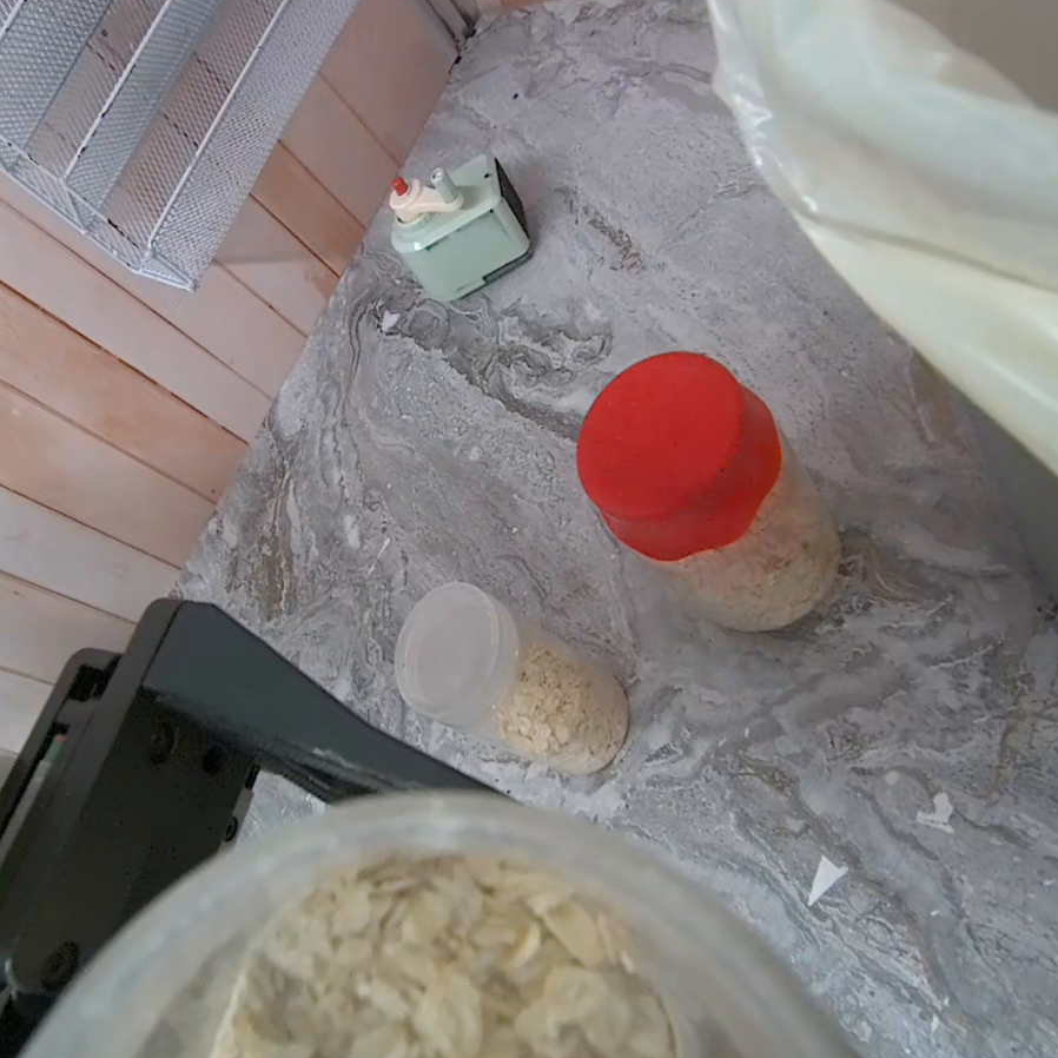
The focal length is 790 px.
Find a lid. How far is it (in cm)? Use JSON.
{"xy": [462, 639], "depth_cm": 32.6}
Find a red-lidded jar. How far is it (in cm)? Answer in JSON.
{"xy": [698, 487], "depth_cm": 27.1}
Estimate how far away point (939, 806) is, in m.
0.304
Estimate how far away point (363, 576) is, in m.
0.557
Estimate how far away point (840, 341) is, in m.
0.400
